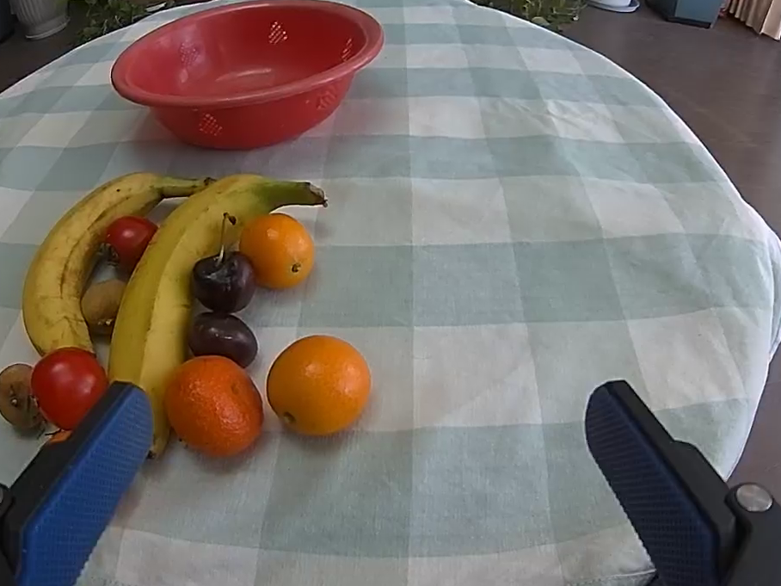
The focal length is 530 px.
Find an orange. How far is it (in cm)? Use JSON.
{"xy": [319, 383], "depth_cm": 18.5}
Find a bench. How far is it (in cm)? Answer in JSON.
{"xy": [538, 241], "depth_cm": 27.6}
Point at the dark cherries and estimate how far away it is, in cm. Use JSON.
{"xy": [222, 284], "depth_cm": 22.4}
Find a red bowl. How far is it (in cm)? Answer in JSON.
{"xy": [246, 73], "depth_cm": 43.1}
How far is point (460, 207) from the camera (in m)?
0.30
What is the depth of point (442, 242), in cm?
27.9
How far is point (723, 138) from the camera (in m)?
1.24
